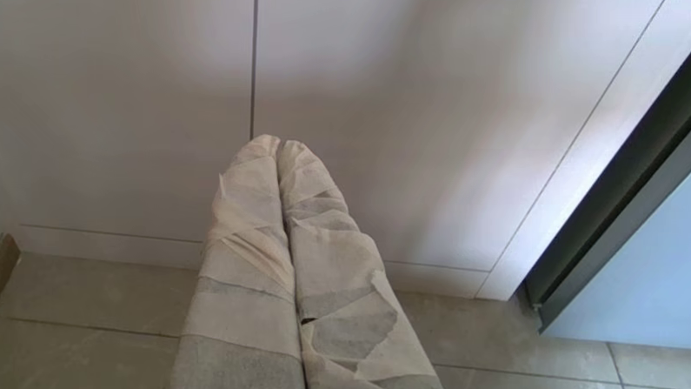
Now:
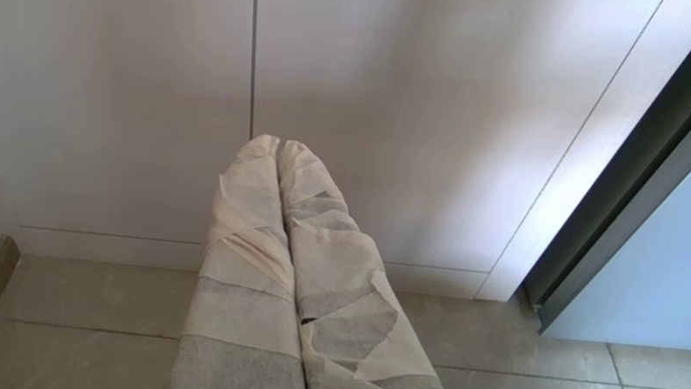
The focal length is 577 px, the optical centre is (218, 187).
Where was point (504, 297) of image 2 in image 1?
[505, 296]
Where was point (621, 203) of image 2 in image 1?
[622, 203]
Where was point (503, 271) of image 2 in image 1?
[504, 271]
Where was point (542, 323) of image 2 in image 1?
[543, 322]
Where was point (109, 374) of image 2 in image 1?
[109, 373]
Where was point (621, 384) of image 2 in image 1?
[621, 383]
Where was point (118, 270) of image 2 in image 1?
[118, 269]
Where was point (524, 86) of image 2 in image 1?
[525, 86]
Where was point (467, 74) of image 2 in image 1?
[467, 74]
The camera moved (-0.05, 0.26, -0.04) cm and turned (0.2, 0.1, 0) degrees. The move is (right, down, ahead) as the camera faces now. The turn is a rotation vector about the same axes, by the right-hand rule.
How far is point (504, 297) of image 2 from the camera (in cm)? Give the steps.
In image 1: (505, 296)
Lens distortion: small
With the camera's turn undone = (505, 296) rotated by (-0.2, -0.1, 0) degrees = (504, 298)
Parallax in y = 298 − 297 = 1 px, too small to triangulate
Depth ≈ 111.7 cm
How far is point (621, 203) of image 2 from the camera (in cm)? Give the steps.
In image 1: (622, 203)
Lens distortion: small
With the camera's turn undone = (622, 203) rotated by (-0.2, -0.1, 0) degrees = (621, 205)
Parallax in y = 205 − 203 = 2 px, too small to triangulate
Depth ≈ 85.1 cm
